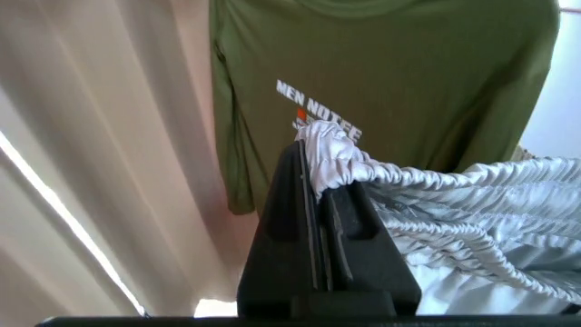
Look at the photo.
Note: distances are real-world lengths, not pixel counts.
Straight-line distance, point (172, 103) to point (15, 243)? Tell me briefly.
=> About 37.0 centimetres.
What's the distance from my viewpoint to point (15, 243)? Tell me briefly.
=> Around 50.9 centimetres.
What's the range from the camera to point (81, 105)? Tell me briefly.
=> Roughly 44.0 centimetres.
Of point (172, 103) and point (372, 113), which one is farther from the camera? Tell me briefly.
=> That's point (172, 103).
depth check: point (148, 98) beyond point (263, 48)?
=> yep
